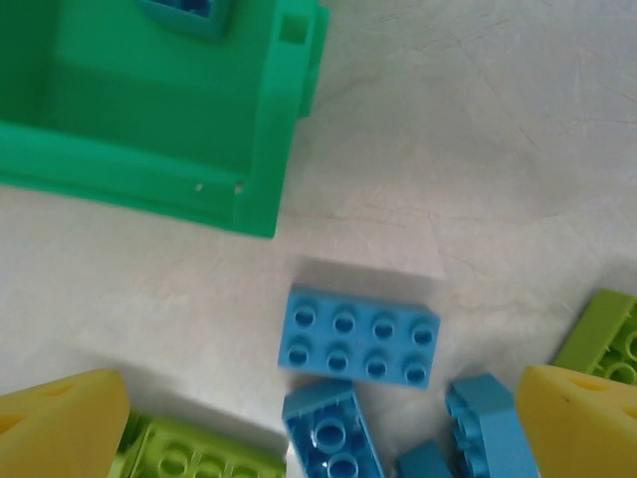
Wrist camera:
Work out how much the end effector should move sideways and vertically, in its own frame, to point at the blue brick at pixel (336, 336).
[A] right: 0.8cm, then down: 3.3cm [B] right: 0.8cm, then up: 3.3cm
A
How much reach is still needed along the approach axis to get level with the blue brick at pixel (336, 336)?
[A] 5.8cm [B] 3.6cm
A
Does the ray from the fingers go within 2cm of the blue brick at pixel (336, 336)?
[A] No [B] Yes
A
